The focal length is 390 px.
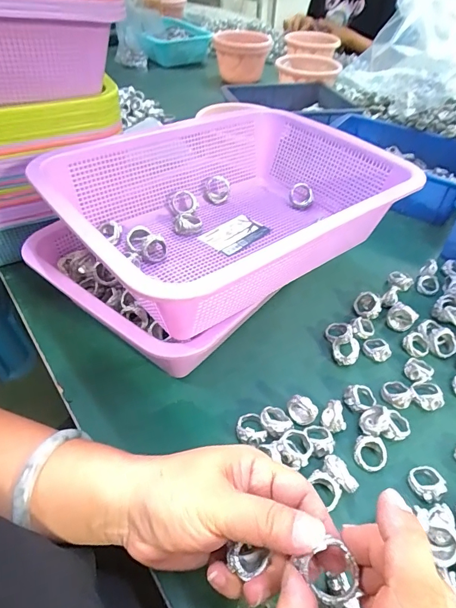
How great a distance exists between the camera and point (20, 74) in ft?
1.46

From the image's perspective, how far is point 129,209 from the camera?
47.8 cm

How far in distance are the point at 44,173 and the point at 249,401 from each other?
269 mm

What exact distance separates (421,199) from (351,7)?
1.14 m

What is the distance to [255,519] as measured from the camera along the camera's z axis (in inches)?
7.52

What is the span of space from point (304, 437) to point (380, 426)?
6.5 centimetres

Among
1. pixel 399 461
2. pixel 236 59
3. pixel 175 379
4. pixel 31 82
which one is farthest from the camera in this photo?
pixel 236 59

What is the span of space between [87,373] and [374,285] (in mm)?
352

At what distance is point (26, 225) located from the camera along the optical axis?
0.42m

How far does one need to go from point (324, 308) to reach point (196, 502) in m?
0.31

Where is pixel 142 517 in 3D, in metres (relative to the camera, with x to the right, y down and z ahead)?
(-0.045, 0.113, 0.207)

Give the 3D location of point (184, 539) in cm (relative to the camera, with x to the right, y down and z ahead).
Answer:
(-2.2, 11.7, 19.5)

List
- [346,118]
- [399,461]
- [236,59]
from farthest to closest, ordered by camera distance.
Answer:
[236,59]
[346,118]
[399,461]

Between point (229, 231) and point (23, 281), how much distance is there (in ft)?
0.81

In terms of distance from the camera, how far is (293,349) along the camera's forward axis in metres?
0.41

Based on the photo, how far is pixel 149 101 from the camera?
2.826 ft

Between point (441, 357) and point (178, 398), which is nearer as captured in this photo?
point (178, 398)

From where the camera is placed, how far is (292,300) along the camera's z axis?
18.06 inches

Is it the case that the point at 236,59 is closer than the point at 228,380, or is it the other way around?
the point at 228,380

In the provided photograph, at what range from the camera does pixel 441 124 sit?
680 mm

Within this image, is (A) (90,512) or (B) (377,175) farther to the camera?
(B) (377,175)

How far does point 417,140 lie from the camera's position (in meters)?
0.69

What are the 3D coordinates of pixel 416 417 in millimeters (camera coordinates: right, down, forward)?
(173, 105, 359)
